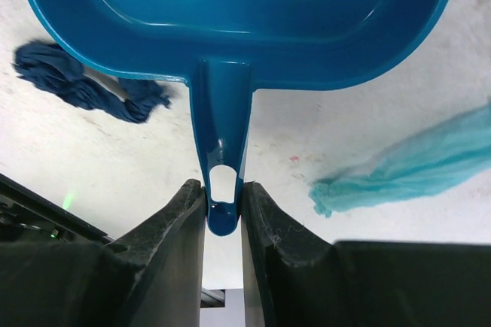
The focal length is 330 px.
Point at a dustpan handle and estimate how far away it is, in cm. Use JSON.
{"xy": [221, 83], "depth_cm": 10.9}
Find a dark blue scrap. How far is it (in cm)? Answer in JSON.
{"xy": [47, 67], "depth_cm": 14.0}
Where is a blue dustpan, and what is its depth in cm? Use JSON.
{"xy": [237, 29], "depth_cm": 12.2}
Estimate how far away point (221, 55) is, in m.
0.110
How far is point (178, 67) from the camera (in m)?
0.108
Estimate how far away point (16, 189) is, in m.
0.278
